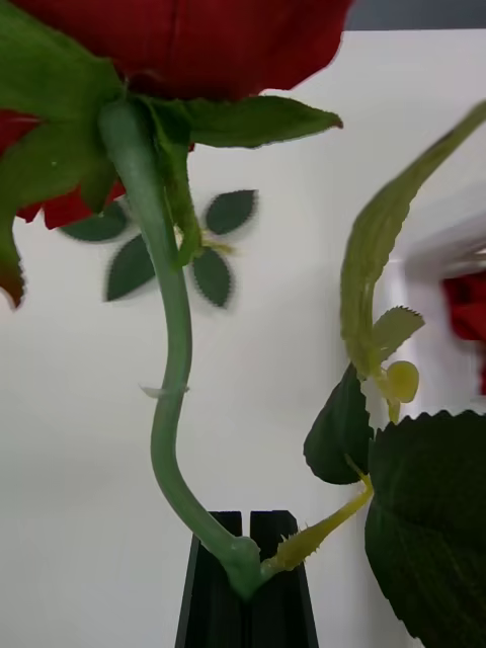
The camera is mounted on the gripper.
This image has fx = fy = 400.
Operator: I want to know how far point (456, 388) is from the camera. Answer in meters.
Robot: 0.291
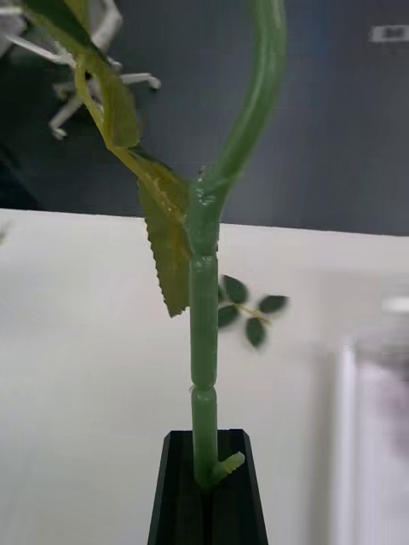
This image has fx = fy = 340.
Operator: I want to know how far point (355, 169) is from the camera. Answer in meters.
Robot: 1.517
